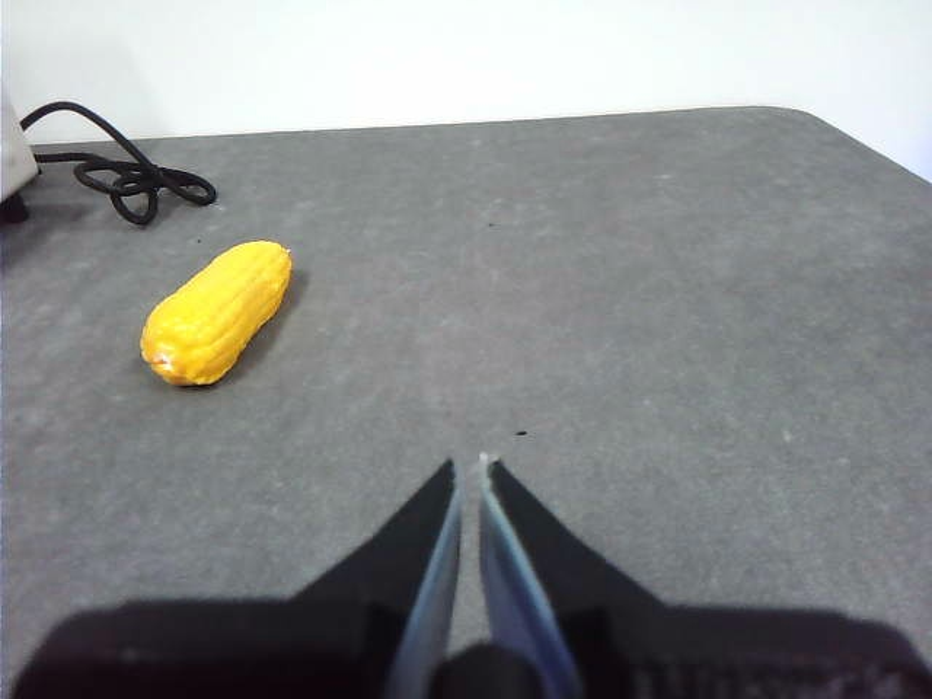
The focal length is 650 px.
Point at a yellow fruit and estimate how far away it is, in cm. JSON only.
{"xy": [195, 334], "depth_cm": 33.2}
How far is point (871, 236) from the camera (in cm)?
47.6
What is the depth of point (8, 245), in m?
0.50
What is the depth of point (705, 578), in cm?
24.7
